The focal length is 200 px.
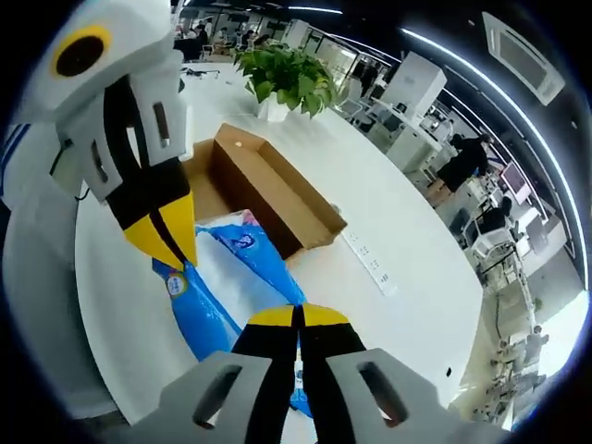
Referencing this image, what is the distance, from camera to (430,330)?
0.352 meters

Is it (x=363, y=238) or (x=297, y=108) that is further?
(x=297, y=108)

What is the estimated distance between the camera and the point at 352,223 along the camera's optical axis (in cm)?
47.9

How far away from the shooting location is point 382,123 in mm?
3943

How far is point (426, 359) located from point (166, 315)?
54.9 cm

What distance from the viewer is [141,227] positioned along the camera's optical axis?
0.082 meters

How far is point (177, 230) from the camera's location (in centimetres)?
9.4

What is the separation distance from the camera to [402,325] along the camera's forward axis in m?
0.343

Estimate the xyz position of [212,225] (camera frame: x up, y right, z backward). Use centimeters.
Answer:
(-0.5, -6.4, -13.8)

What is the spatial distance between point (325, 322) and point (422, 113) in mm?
5925

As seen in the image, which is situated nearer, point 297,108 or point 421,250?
point 421,250

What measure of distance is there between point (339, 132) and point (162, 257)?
90.1 centimetres

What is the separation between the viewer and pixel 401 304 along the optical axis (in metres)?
0.376

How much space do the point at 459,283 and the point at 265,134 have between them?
2.908 ft

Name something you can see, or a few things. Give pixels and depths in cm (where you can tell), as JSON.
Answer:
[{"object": "open brown cardboard shoe box", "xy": [268, 190]}, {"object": "white round table", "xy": [407, 240], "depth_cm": 52.5}, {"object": "soft tissue pack", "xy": [236, 277], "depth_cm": 12.4}]

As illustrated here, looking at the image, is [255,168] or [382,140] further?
[382,140]

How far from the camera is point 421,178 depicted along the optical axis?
99.91 inches

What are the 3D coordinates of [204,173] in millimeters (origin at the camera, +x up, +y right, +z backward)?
(103, -209, -399)
